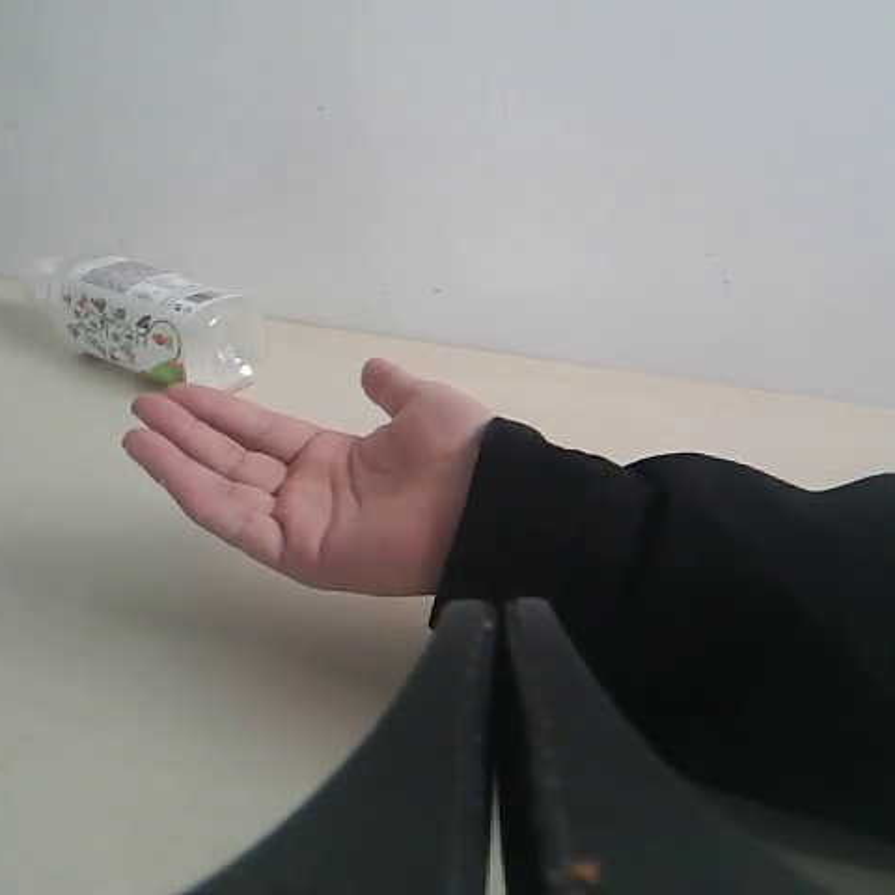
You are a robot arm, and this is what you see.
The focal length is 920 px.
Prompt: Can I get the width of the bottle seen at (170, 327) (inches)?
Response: 2.7 in

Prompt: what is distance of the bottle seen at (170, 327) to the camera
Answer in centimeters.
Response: 56.9 cm

